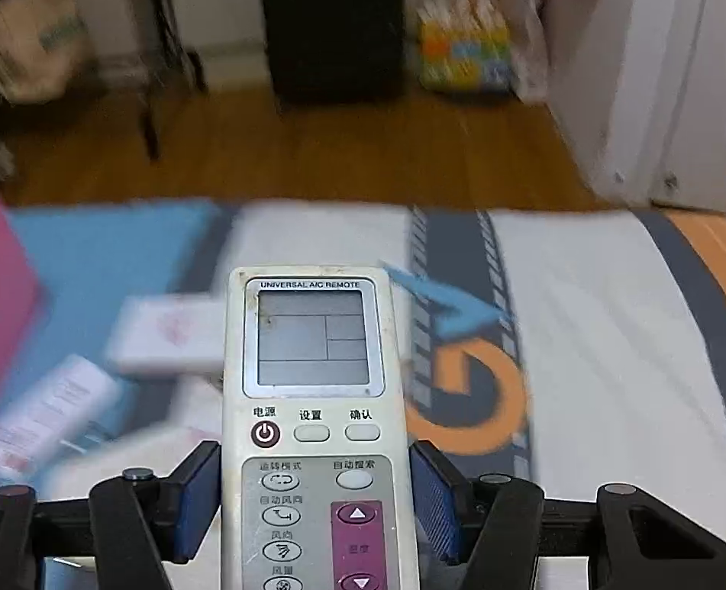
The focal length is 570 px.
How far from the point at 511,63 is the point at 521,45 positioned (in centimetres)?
6.6

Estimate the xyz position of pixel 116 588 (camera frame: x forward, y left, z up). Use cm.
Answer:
(5.7, 2.9, -3.5)

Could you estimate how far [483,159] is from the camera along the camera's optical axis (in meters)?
1.299

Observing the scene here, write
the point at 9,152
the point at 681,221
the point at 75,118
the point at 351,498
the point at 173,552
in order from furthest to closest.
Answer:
the point at 75,118
the point at 9,152
the point at 681,221
the point at 351,498
the point at 173,552

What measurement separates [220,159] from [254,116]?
23.0 centimetres

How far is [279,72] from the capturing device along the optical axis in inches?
54.68

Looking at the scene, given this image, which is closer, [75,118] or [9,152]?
[9,152]

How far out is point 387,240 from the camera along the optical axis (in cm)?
37.5

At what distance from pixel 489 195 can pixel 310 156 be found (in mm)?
426

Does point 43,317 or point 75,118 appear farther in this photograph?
point 75,118

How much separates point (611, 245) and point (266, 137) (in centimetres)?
115.1

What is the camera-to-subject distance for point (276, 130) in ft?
4.591

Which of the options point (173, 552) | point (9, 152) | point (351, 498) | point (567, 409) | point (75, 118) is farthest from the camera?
point (75, 118)

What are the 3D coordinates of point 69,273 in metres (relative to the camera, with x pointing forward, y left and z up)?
(0.363, 0.206, 0.017)

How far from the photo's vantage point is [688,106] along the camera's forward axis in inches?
39.28

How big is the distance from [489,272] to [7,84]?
4.839ft

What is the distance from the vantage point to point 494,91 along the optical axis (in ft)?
5.048

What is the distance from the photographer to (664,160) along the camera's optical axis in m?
1.097

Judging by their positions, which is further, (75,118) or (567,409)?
(75,118)

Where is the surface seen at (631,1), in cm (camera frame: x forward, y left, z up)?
(89.2, -52.3, 56.4)

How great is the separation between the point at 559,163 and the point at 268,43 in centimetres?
78.1

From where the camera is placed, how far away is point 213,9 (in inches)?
55.78

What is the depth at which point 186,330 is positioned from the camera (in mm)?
299
